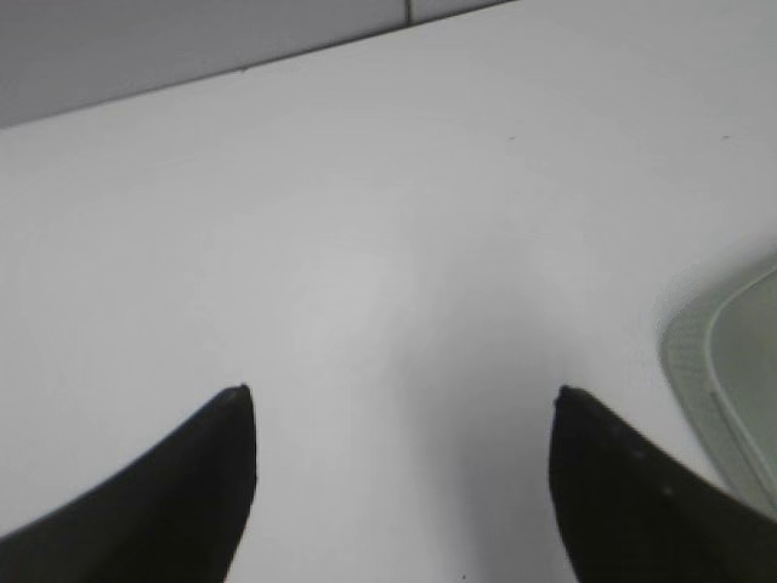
**Question:** Is the basket seen at (724, 389) left or right of the robot hand? Reply in plain English.
**Answer:** Hmm, right.

**Question:** What distance along the pointing axis separates the jaws from the basket seen at (724, 389)? No need to be exact. Reply in plain English.
**Answer:** 15 cm more.

